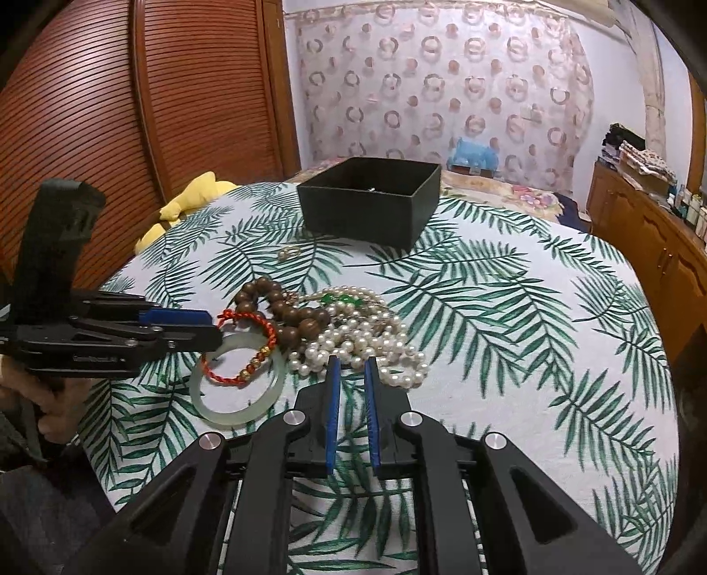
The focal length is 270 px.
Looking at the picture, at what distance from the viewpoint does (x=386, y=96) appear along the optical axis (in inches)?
65.12

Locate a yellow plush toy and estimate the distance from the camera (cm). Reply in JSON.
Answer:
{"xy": [190, 201], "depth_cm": 65.0}

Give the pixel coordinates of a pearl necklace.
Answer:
(367, 345)

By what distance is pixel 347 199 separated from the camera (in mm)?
250

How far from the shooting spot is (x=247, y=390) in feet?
0.529

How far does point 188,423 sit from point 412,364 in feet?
0.504

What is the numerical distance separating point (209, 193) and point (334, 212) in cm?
60.1

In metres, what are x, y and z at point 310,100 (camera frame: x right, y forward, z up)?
(-0.360, 1.875, 1.708)

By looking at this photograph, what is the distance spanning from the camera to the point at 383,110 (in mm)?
1741

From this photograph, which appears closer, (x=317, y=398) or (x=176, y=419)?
(x=317, y=398)

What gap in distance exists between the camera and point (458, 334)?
7.05 inches

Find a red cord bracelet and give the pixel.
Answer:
(259, 355)

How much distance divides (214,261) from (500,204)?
1.157 m

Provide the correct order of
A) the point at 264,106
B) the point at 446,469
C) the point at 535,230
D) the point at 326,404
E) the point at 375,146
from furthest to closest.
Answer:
the point at 375,146 > the point at 264,106 > the point at 535,230 > the point at 326,404 > the point at 446,469

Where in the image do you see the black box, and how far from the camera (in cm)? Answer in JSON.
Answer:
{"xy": [371, 201], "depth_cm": 23.9}

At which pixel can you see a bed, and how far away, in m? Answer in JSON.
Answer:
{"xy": [508, 188], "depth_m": 1.135}

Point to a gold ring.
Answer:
(290, 253)

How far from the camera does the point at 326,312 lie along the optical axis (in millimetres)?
181

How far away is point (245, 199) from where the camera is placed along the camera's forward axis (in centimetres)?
43.3

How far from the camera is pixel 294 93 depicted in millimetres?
1877

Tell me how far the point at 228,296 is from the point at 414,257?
178 mm

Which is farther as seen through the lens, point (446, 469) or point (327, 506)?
point (327, 506)

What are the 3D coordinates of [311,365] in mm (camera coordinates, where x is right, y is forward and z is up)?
(-25, 165, -42)
